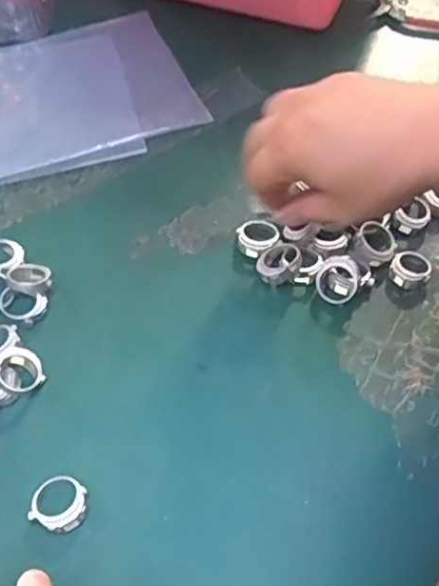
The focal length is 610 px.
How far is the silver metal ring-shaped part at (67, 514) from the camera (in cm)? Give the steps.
Edges: (30, 504), (87, 504)
Real span ≈ 3.1 cm
Span in pixels = 87 - 30 = 57 px
Distance = focal length * real span / span in pixels = 610 * 3.1 / 57 = 33.2 cm
